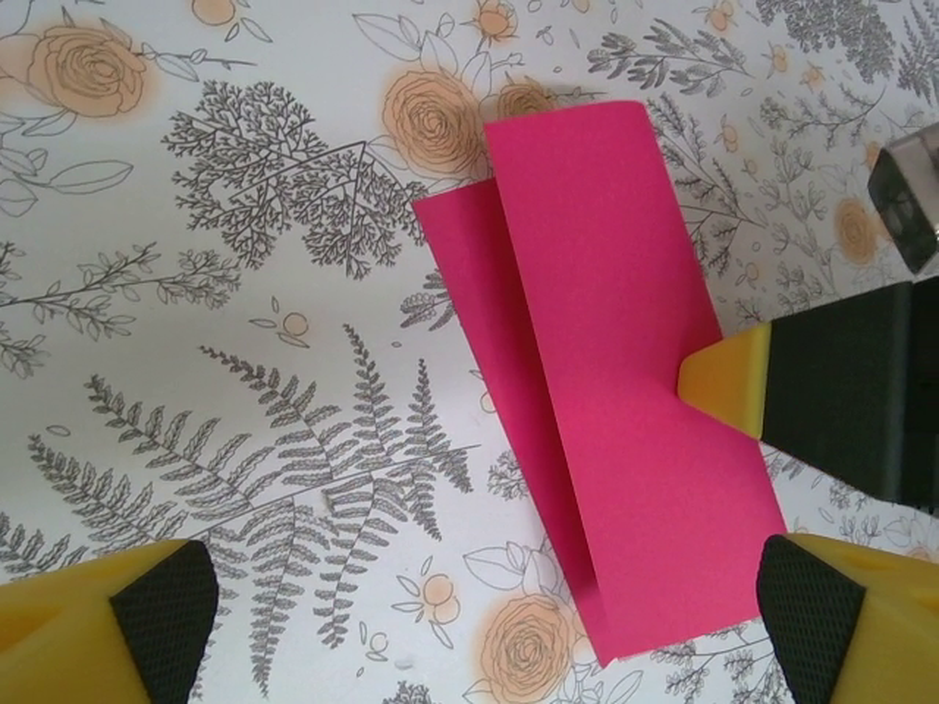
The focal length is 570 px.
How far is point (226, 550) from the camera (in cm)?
16.5
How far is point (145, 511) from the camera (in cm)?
15.7
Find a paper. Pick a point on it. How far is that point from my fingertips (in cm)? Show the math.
Where the fingertips would meet: pixel (485, 562), depth: about 9.4 cm
Paper: pixel (680, 512), depth: about 20.5 cm
Forward = object depth - fingertip depth = 20.5 - 9.4 = 11.1 cm
Right of the fingertips: about 7.2 cm
Down from the fingertips: about 2.3 cm
Total distance = sqrt(forward^2 + right^2 + down^2) = sqrt(11.1^2 + 7.2^2 + 2.3^2) = 13.4 cm
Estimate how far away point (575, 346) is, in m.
0.20
